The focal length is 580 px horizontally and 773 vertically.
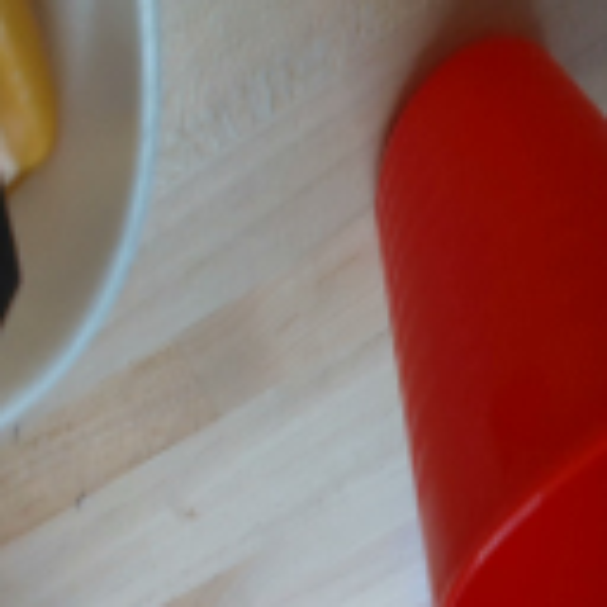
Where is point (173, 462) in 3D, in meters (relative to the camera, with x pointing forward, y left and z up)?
(0.213, 0.048, -0.044)

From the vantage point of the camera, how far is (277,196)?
15.7 centimetres

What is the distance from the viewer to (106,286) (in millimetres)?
93

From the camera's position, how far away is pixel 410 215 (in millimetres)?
132

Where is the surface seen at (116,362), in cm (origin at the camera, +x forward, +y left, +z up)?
(17.8, 5.7, -1.4)

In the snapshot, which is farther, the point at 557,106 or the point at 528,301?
the point at 557,106

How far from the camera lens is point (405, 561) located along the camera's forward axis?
0.300m

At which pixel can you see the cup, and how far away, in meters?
(500,310), 0.103 meters

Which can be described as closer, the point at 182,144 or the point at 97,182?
the point at 97,182

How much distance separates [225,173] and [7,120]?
5.7 centimetres

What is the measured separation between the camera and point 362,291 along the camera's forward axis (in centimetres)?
18.3

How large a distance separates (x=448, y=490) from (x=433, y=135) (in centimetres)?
6.1

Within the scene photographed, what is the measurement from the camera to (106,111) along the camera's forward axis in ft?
0.308

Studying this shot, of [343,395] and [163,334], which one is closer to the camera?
[163,334]

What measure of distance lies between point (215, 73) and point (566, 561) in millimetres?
124

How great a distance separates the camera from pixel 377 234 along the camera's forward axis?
17.1 cm

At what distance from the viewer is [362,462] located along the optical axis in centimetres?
23.9
